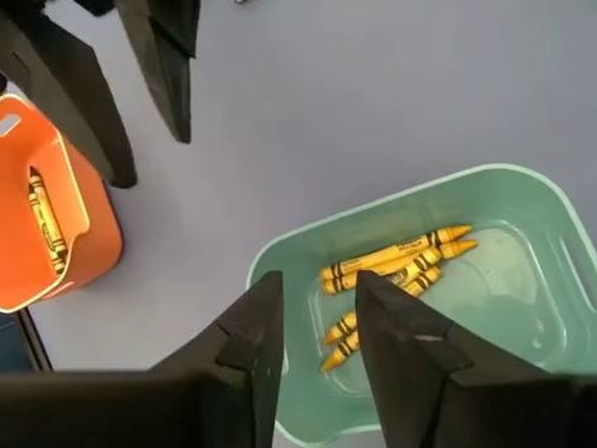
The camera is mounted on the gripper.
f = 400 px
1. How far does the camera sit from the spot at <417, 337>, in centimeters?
I'd say 6.9 centimeters.
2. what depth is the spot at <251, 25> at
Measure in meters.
Its depth is about 0.285 meters.
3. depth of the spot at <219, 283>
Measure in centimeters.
Around 29.1 centimeters.
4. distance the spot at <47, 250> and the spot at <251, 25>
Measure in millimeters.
Somewhere around 257 millimeters.
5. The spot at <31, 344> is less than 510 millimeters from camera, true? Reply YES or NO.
YES
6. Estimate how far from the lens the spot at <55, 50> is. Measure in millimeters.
The spot at <55, 50> sits about 120 millimeters away.
